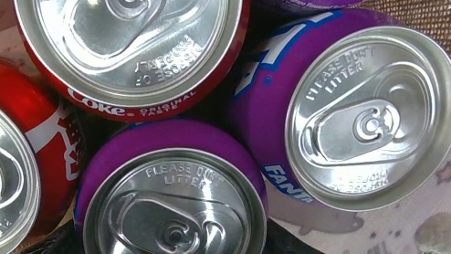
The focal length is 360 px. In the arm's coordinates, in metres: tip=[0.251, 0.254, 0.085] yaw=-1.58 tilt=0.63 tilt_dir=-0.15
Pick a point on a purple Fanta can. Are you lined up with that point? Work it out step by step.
Purple Fanta can: pixel (171, 206)
Spot straight below the gripper: (175, 219)
Gap right in the image ≈ -0.004 m
Gap up in the image ≈ 0.022 m
Image right, in the arm's axes = (cos(yaw), sin(yaw)) = (cos(-1.58), sin(-1.58)) = (-0.009, -1.000)
Image up, in the arm's axes = (-sin(yaw), cos(yaw)) = (1.000, -0.009)
Move = gap right × image right + gap up × image up = -0.004 × (-0.009, -1.000) + 0.022 × (1.000, -0.009) = (0.022, 0.004) m
Goal = tip + move = (0.251, 0.254) + (0.022, 0.004) = (0.273, 0.258) m
Distance to move = √(0.022² + 0.004²) = 0.022 m
Lined up (within 0.02 m)? 0.022 ≥ 0.02, so no
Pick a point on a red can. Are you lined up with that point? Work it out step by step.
Red can: pixel (134, 35)
Spot straight below the gripper: (175, 219)
Gap right in the image ≈ -0.014 m
Gap up in the image ≈ 0.068 m
Image right, in the arm's axes = (cos(yaw), sin(yaw)) = (cos(-1.58), sin(-1.58)) = (-0.009, -1.000)
Image up, in the arm's axes = (-sin(yaw), cos(yaw)) = (1.000, -0.009)
Move = gap right × image right + gap up × image up = -0.014 × (-0.009, -1.000) + 0.068 × (1.000, -0.009) = (0.068, 0.013) m
Goal = tip + move = (0.251, 0.254) + (0.068, 0.013) = (0.319, 0.267) m
Distance to move = √(0.068² + 0.013²) = 0.069 m
Lined up (within 0.02 m)? 0.069 ≥ 0.02, so no
